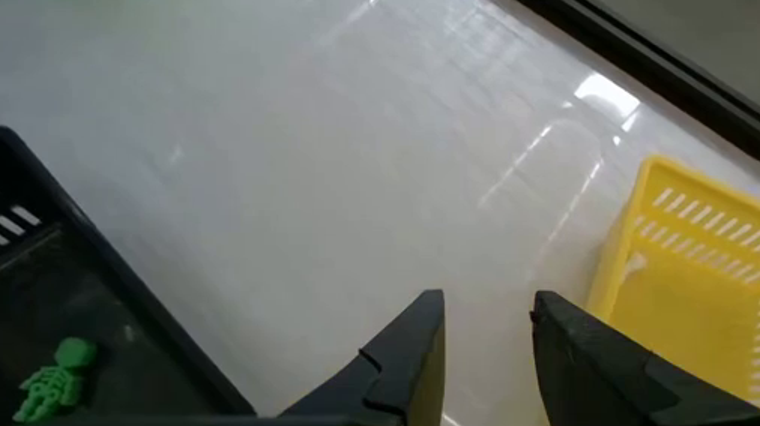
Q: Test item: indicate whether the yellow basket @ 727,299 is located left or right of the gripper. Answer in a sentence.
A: To center on the yellow basket @ 727,299, the arm must translate right.
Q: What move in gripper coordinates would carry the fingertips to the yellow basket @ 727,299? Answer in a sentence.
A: The TCP reaches the yellow basket @ 727,299 after a tool-frame translation of 13.8 cm right, 7.1 cm down and 14.0 cm forward.
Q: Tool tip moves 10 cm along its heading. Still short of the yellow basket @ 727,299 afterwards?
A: Yes
